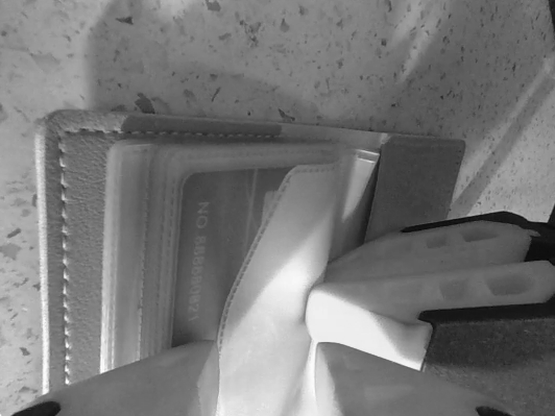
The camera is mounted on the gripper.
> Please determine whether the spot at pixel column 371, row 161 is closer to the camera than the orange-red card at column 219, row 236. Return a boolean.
false
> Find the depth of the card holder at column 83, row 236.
around 74mm
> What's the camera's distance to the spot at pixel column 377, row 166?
around 135mm
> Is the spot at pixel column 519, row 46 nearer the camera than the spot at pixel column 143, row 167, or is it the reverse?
the spot at pixel column 143, row 167
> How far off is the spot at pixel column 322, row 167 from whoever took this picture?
around 110mm
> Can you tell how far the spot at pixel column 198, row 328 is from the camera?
around 93mm
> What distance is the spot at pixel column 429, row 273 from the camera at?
around 112mm
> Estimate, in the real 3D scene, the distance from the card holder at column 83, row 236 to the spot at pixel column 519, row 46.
around 212mm
